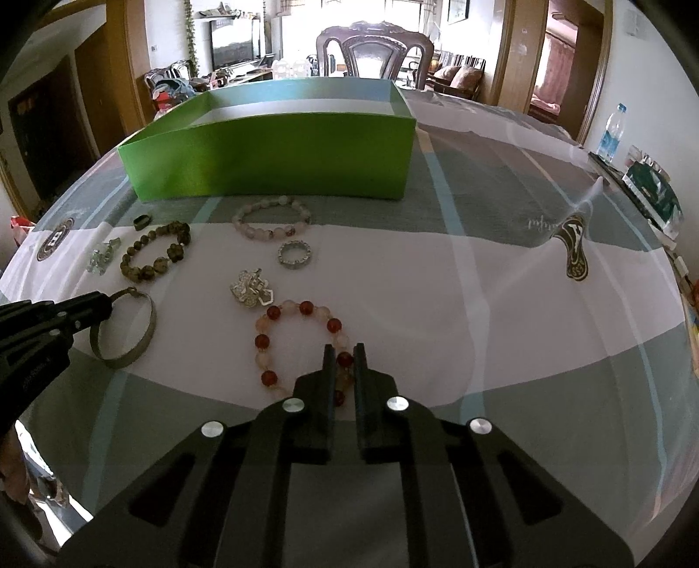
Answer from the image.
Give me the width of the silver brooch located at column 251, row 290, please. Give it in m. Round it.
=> approximately 0.02 m
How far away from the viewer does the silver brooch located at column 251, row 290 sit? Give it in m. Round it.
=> approximately 0.15 m
